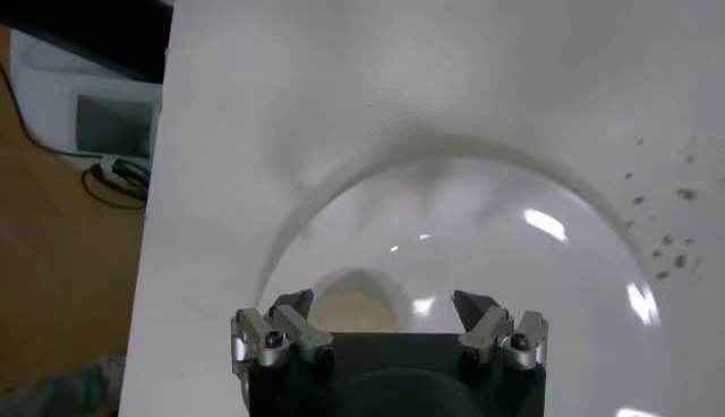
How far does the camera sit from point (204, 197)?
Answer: ~30.9 cm.
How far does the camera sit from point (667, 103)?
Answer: ~31.7 cm.
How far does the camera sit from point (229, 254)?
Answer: ~30.7 cm.
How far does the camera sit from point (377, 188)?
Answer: ~28.8 cm.
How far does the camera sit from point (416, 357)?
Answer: ~15.3 cm.
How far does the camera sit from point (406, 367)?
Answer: ~14.5 cm.
